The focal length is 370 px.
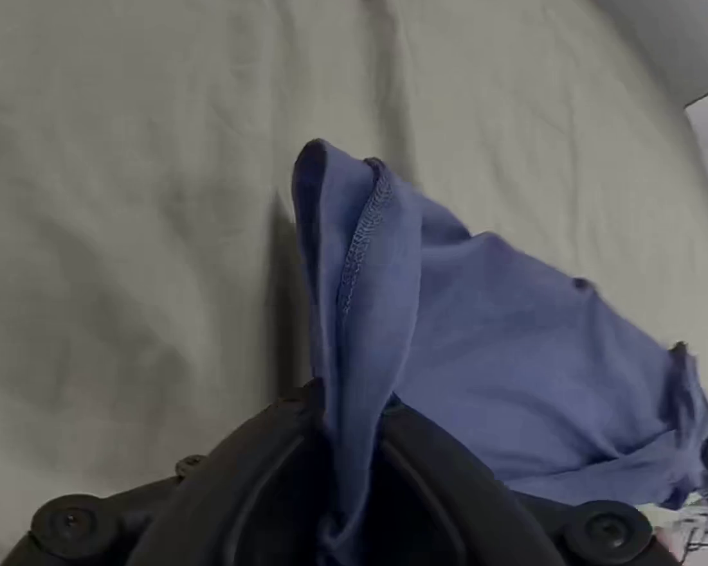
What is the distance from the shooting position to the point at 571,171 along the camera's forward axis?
0.786 ft

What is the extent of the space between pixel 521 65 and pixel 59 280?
0.320 m

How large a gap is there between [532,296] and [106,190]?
0.657 feet

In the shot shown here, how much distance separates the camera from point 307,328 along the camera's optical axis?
138 millimetres

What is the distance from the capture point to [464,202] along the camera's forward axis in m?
0.180

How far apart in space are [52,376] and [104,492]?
44 mm

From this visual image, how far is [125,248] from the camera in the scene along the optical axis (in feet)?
0.363

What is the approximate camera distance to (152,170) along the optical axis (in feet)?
0.380

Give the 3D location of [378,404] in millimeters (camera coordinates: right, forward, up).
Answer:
(6, 88, -30)

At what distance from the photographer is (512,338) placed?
174mm

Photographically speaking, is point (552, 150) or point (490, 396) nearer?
point (490, 396)

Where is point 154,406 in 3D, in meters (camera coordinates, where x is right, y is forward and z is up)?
(-0.067, 0.110, -0.044)

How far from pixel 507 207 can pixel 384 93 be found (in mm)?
96

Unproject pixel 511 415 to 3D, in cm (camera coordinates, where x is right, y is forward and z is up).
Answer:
(7.9, 16.9, -7.0)

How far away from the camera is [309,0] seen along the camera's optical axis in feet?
0.501

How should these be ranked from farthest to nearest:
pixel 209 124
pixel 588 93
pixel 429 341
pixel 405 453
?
pixel 588 93
pixel 429 341
pixel 209 124
pixel 405 453

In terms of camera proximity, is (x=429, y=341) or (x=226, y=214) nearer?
(x=226, y=214)

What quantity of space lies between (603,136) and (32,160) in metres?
0.425

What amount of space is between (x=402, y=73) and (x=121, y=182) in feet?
0.491

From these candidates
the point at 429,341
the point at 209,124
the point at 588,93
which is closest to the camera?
the point at 209,124

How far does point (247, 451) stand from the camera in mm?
72

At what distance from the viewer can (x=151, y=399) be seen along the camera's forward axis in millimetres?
110

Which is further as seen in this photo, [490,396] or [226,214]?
[490,396]
